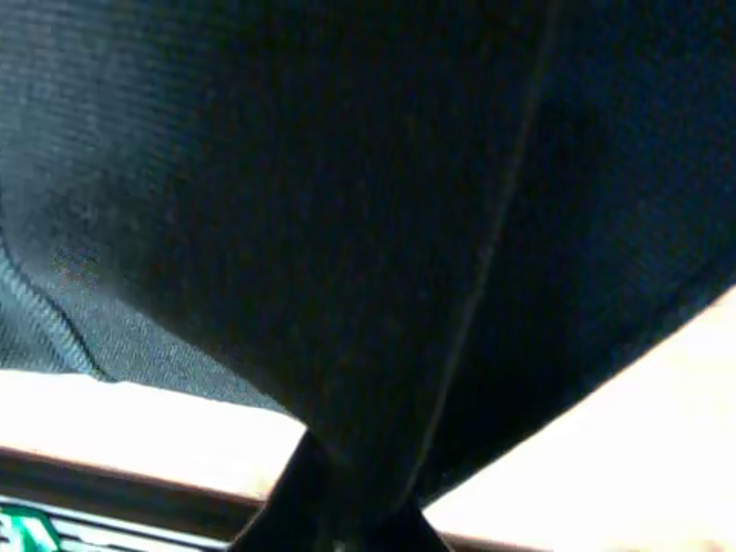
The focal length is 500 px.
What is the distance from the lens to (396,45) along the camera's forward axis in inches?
4.21

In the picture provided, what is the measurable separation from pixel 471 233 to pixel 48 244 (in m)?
0.128

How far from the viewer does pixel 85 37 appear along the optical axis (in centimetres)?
11.7

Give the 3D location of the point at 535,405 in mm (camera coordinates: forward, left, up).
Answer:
(131, -43, -33)

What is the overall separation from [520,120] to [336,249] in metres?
0.051

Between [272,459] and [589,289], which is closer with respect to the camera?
[589,289]

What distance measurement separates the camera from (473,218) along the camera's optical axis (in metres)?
0.120

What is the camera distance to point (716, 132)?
11.1 centimetres

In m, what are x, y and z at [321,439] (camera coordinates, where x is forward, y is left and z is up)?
(0.086, 0.008, -0.028)

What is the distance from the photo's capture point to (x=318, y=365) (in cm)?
11.3

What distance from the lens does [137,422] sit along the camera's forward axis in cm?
21.3

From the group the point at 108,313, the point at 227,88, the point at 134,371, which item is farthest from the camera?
the point at 134,371

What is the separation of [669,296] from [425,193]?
6.6 cm

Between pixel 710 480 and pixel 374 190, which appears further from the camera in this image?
pixel 710 480

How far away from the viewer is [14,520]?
0.774 feet

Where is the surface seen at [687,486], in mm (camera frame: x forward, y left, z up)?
(184, -115, -76)

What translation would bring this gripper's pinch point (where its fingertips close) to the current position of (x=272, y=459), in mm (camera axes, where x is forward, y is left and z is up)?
(118, 36, -45)

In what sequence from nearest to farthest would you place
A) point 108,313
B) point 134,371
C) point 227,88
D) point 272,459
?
point 227,88 → point 108,313 → point 134,371 → point 272,459

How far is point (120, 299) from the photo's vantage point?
148mm

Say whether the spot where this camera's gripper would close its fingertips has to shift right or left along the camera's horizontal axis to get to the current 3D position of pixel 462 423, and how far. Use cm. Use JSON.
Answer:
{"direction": "right", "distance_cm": 2.9}

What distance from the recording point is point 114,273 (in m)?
0.142

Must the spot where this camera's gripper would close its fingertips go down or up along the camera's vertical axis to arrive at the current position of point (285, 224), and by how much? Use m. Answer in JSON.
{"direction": "up", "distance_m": 0.047}

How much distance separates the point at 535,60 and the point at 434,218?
0.130ft

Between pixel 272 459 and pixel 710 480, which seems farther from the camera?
pixel 272 459

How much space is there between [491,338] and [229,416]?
121 millimetres

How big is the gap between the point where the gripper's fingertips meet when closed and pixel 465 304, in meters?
0.047

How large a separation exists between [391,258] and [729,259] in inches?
3.22
